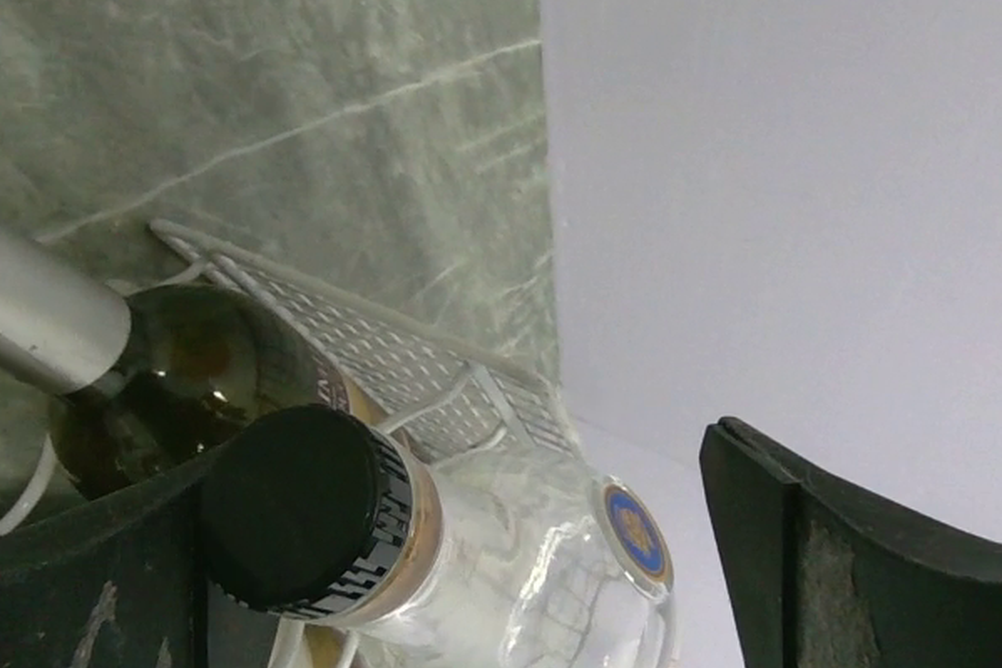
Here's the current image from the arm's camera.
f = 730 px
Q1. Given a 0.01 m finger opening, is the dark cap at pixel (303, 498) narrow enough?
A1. no

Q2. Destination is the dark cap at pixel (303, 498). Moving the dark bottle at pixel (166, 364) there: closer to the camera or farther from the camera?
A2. closer

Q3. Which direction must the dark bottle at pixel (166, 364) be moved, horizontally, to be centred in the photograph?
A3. right

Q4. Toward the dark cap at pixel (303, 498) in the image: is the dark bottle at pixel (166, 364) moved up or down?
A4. down

